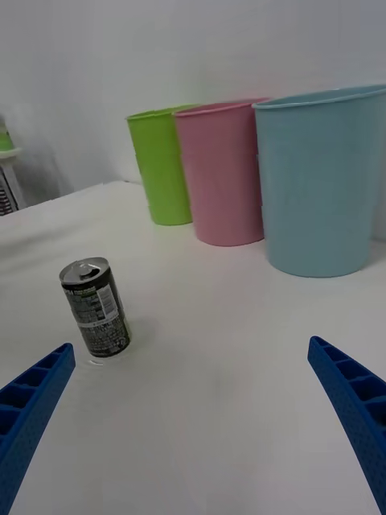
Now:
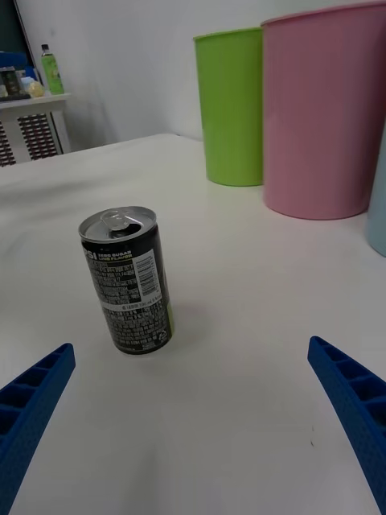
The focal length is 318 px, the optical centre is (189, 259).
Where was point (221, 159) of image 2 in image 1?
[159, 205]
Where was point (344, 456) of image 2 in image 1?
[235, 389]
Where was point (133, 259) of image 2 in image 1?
[97, 291]
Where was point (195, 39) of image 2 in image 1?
[127, 119]
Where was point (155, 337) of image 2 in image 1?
[118, 343]
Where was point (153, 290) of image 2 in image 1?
[112, 310]
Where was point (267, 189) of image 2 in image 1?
[195, 226]
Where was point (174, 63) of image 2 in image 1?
[115, 123]
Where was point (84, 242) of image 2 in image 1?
[64, 284]
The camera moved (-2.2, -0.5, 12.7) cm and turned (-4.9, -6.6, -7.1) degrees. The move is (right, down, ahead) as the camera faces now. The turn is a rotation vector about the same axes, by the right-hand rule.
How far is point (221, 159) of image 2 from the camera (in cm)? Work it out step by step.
Match in image 1: (159, 205)
Lens distortion: small
With the camera's turn undone = (159, 205) rotated by (4.9, 6.6, 7.1) degrees = (204, 176)
Parallax in x = 204 - 221 = -17 px
Pixels from centre = 204 - 189 = 15 px
Depth = (focal length * move right - pixels from centre * move ahead) / parallax = (318 * (-2.2) - 15 * 12.7) / (-17) = (-699.6 - 190.5) / (-17) = -890.1 / (-17) = 52.4 cm
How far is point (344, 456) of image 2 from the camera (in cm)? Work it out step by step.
Match in image 1: (235, 389)
Lens distortion: small
With the camera's turn undone = (235, 389) rotated by (4.9, 6.6, 7.1) degrees = (256, 367)
Parallax in y = 367 - 456 = -89 px
Pixels from centre = 367 - 259 = 108 px
Depth = (focal length * move down - pixels from centre * move ahead) / parallax = (318 * (-0.5) - 108 * 12.7) / (-89) = (-159 - 1371.6) / (-89) = -1530.6 / (-89) = 17.2 cm
